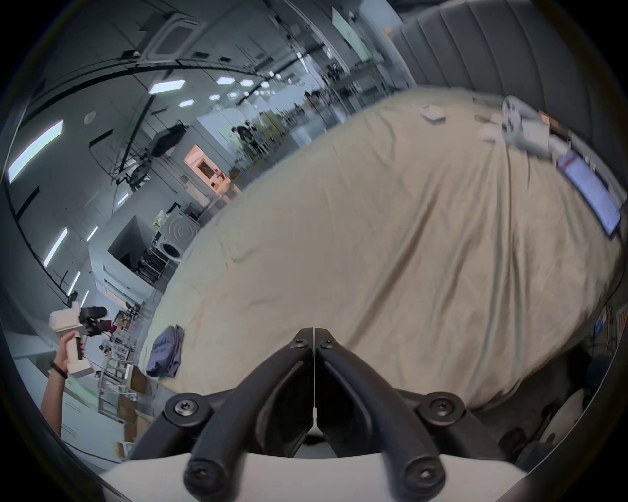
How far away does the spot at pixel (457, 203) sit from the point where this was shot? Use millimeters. 210
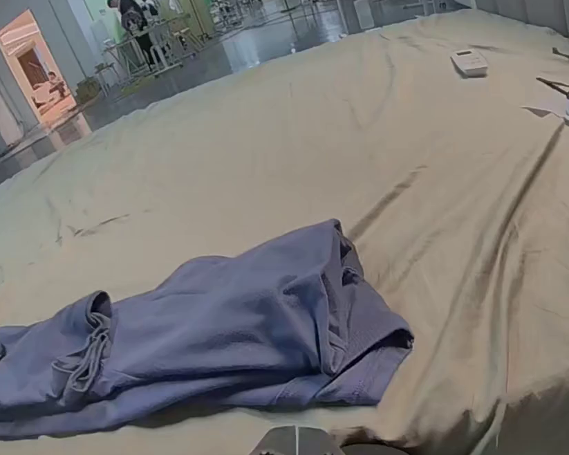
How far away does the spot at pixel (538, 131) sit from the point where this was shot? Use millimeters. 393
